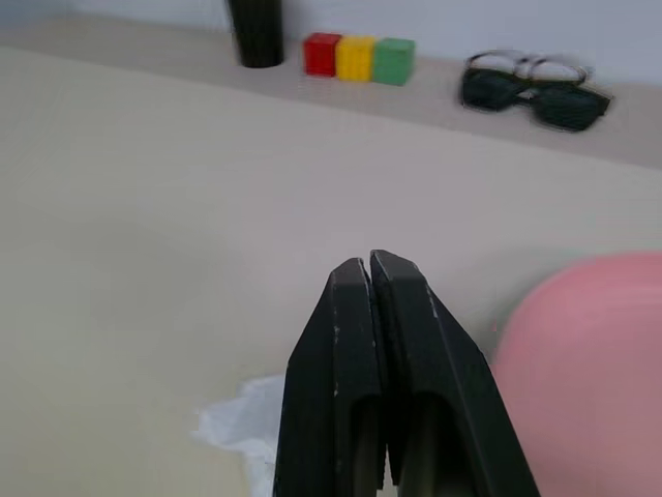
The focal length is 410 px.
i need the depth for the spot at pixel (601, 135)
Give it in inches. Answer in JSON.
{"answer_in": 14.9}
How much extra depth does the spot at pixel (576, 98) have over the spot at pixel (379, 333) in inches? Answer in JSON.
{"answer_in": 12.5}
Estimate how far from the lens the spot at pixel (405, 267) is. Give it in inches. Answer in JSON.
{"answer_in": 3.2}
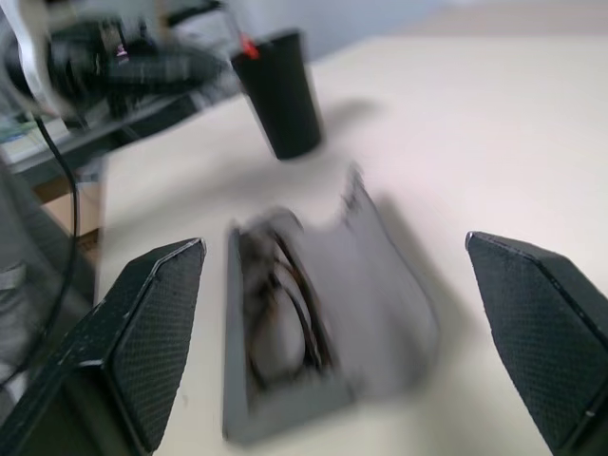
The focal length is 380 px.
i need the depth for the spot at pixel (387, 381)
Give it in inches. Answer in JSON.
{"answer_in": 6.7}
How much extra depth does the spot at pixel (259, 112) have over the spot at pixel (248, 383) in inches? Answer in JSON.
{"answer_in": 8.1}
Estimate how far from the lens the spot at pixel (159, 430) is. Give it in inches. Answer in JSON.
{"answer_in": 2.7}
